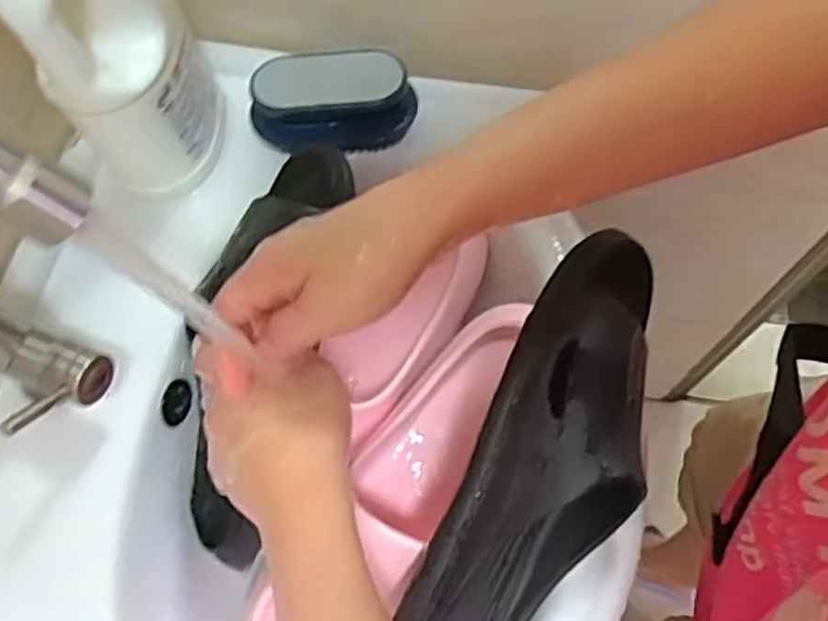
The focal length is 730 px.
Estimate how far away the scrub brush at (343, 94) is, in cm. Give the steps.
Edges: (250, 109), (416, 96)
Actual size across the view: about 11.2 cm
Size in pixels = sqrt((416 - 250)^2 + (109 - 96)^2) = 167 px
Distance = focal length * actual size / size in pixels = 730 * 11.2 / 167 = 49.0 cm
